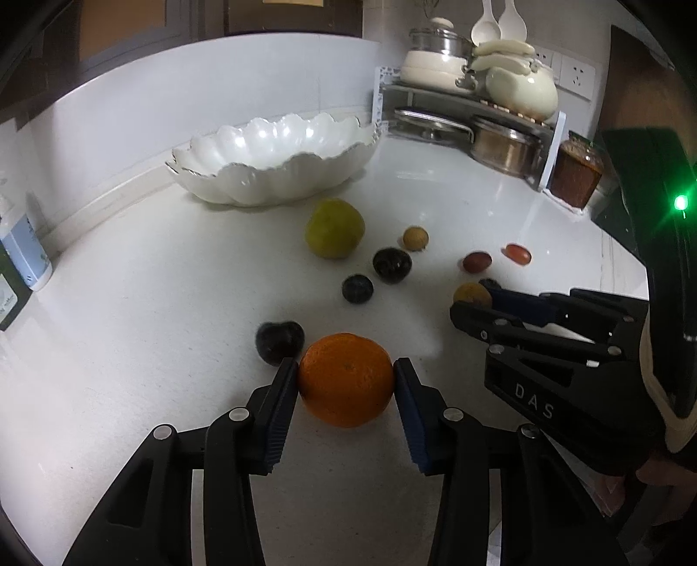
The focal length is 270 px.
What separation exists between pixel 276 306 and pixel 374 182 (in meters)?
0.231

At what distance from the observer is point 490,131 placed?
0.372 m

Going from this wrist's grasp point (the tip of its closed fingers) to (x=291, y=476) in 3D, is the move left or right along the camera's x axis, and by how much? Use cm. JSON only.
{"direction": "left", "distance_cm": 2.7}

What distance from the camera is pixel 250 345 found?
0.165 meters

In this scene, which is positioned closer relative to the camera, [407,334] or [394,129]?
[407,334]

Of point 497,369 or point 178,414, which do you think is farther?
point 178,414

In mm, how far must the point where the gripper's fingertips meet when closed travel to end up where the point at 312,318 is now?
60

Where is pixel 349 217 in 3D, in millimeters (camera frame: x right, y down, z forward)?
(3, -60, 201)

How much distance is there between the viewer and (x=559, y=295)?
0.127 meters

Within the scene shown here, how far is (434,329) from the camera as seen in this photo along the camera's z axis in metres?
0.176

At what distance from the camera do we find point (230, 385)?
14.5 cm

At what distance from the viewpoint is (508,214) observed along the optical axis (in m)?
0.300

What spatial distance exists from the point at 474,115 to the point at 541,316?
472 mm

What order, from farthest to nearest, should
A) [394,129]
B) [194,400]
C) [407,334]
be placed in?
[394,129], [407,334], [194,400]

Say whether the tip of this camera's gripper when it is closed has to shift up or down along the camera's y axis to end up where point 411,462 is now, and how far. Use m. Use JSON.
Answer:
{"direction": "down", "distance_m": 0.051}

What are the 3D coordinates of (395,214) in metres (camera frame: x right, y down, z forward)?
(0.054, -0.086, 0.276)

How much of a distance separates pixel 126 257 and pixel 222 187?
146 mm

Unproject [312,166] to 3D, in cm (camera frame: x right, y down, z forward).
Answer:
(-3.0, -12.0, 23.0)

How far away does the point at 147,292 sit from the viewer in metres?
0.195

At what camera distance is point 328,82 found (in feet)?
1.436

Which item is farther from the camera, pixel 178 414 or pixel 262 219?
pixel 262 219

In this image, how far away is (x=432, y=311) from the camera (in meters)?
0.187

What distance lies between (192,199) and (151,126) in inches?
6.81

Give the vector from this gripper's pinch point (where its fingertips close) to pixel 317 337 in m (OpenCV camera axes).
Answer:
(-0.018, -0.007, 0.042)

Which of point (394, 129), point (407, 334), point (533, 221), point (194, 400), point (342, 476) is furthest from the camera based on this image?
point (394, 129)

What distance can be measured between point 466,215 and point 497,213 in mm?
58
